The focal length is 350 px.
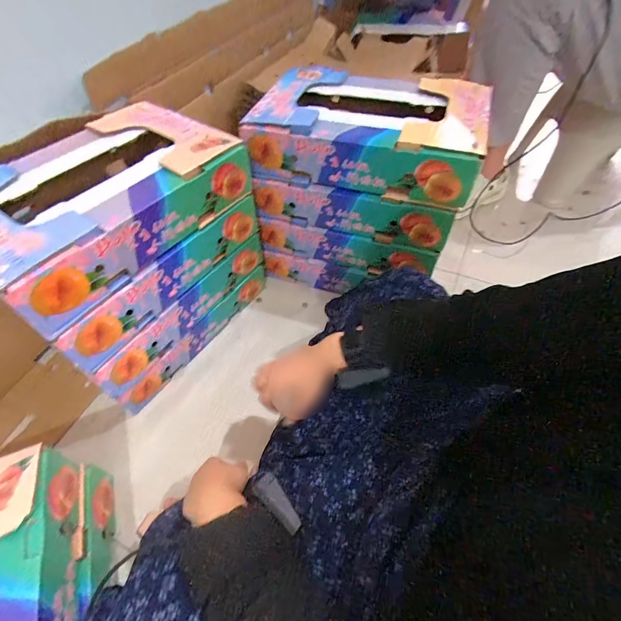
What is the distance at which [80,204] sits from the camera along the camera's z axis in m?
0.487

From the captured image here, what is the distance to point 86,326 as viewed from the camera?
489 mm

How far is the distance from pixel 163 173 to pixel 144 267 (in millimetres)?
142

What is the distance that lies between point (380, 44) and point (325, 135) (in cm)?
97.5

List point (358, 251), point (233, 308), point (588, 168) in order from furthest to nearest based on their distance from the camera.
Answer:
1. point (588, 168)
2. point (233, 308)
3. point (358, 251)

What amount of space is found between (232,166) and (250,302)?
0.347 metres

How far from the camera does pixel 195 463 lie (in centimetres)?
62.4

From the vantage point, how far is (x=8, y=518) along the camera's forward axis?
0.398 meters

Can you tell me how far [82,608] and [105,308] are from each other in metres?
0.380

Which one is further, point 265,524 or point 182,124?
point 182,124

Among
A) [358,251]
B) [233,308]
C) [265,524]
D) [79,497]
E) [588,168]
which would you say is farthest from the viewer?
[588,168]

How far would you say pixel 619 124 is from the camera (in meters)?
0.826

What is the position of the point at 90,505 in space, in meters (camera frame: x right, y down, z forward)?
(-0.331, 0.293, 0.520)

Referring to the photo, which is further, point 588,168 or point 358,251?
point 588,168

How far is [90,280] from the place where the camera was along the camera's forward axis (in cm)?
46.0

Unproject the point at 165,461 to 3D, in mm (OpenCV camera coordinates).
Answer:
(-261, 271, 621)

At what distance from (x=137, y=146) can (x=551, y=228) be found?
1.036 meters

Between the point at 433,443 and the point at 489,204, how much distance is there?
0.858m

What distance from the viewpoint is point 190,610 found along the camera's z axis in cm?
32.9

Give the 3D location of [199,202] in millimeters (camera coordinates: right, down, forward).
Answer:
(-175, -170, 543)

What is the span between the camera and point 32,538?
39.7 centimetres

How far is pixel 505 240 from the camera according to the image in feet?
3.100

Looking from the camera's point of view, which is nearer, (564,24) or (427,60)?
(564,24)
